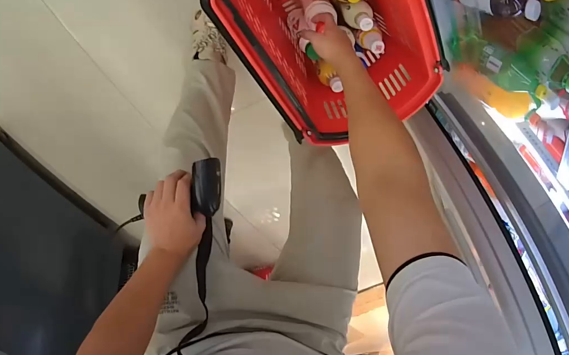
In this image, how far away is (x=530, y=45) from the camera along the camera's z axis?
56.3cm

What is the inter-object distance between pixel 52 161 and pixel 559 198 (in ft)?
5.244

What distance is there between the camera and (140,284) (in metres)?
0.445

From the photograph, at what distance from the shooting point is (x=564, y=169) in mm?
546

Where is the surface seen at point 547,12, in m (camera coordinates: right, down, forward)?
(0.584, -0.327, 0.514)

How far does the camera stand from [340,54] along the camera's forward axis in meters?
0.503

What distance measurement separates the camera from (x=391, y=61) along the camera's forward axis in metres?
0.723

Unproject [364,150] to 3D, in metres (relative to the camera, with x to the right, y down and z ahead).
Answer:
(0.099, -0.033, 0.418)

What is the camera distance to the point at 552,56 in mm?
512

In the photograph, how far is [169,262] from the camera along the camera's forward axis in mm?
483

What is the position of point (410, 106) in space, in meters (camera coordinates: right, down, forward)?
(0.270, -0.145, 0.686)

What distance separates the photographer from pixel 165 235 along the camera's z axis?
50.4 centimetres

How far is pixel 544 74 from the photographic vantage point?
20.85 inches
